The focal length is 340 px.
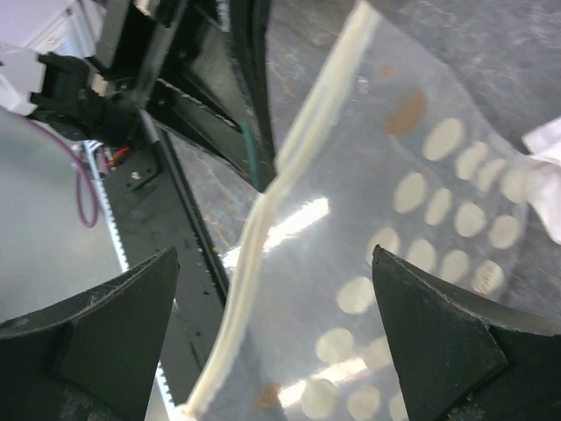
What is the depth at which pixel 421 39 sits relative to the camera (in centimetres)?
39.0

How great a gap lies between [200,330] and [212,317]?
0.024 m

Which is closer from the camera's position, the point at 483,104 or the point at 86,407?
the point at 86,407

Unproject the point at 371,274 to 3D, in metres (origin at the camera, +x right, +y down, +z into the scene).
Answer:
(0.101, 0.068, 0.374)

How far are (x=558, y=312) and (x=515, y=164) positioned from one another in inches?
5.60

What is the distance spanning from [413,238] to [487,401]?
0.308 m

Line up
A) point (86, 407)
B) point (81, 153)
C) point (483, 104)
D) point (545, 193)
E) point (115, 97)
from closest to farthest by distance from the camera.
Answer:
point (86, 407), point (545, 193), point (483, 104), point (115, 97), point (81, 153)

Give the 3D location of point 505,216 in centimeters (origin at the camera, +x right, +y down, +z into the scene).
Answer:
(22.3, 0.5, 33.5)

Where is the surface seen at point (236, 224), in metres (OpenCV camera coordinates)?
(-0.054, 0.016, 0.438)

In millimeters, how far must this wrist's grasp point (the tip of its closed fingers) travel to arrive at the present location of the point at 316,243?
259

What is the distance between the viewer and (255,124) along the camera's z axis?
17.7 cm

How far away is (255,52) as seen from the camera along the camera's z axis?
17.1 centimetres

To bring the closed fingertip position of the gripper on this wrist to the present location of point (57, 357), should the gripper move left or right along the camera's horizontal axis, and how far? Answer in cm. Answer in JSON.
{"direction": "left", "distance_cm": 4.3}

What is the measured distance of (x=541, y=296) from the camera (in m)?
0.313

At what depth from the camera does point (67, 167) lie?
1.860 ft

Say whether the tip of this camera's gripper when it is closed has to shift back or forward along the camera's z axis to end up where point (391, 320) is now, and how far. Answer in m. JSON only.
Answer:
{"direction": "back", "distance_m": 0.021}

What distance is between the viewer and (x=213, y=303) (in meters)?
0.430

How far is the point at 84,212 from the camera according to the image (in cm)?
53.5

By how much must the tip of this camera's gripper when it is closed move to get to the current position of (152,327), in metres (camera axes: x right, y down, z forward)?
(-0.042, 0.020, -0.031)

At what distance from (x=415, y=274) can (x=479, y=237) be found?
0.910ft

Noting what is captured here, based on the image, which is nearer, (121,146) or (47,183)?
(121,146)

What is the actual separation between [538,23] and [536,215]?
0.657ft

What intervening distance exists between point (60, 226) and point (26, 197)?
0.356 ft

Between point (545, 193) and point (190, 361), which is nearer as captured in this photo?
point (545, 193)

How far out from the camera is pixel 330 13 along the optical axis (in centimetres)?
43.8

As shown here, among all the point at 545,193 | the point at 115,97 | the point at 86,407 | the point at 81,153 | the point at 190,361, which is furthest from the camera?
the point at 81,153

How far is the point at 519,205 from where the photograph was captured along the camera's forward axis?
331mm
